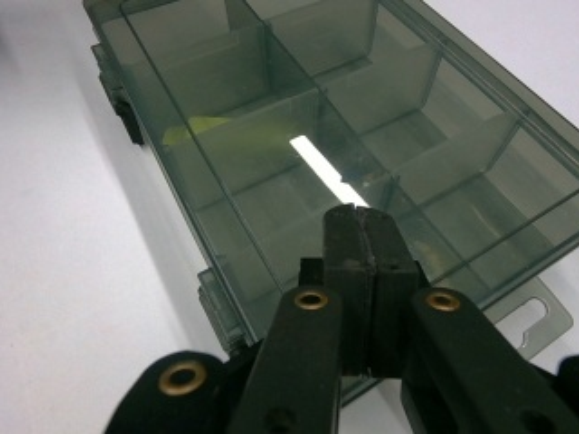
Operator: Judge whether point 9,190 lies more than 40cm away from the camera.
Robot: nope
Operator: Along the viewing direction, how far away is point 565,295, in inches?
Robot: roughly 5.9in
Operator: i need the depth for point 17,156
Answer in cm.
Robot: roughly 19.5cm
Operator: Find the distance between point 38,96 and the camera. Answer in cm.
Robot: roughly 21.5cm
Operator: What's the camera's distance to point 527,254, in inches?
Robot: roughly 4.5in
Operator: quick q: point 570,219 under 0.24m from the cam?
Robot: yep
